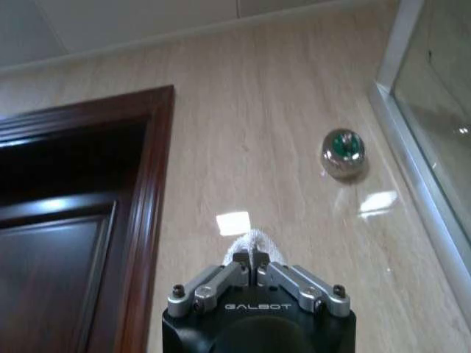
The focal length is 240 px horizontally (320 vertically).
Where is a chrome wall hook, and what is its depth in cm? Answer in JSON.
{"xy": [343, 151], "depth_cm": 49.8}
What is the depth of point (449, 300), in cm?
38.3
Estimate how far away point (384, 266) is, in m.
0.415
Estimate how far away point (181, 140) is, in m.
0.607
